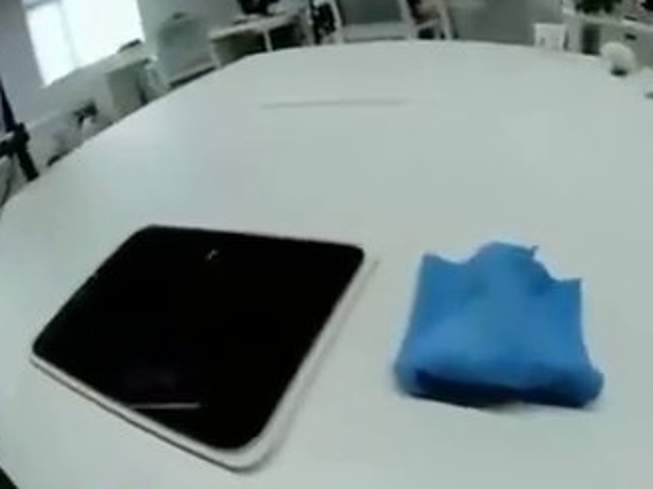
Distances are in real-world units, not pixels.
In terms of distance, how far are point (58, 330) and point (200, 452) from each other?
0.599ft

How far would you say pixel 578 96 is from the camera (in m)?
0.544

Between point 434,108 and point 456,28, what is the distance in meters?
1.526

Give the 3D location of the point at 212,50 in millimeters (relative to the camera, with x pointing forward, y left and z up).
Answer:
(3515, 1063, 1817)

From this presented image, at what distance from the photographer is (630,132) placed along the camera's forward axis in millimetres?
421

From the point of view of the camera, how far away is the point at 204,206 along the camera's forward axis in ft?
1.294

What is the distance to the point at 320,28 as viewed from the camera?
4.080m

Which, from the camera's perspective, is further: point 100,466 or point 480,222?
point 480,222

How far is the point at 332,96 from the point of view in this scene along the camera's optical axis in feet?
2.107

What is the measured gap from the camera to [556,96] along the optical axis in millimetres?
546

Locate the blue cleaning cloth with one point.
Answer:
(500, 328)

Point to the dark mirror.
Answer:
(200,330)

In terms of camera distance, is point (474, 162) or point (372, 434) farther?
point (474, 162)

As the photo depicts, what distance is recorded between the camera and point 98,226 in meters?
0.423

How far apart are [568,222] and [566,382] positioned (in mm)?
166

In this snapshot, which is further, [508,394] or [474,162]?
[474,162]

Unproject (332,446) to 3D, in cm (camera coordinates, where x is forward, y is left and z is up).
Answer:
(17.4, -0.2, -9.0)

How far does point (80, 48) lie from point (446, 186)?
5552 mm

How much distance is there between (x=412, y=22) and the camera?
2.091m

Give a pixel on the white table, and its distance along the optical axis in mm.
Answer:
[540,130], 433 mm
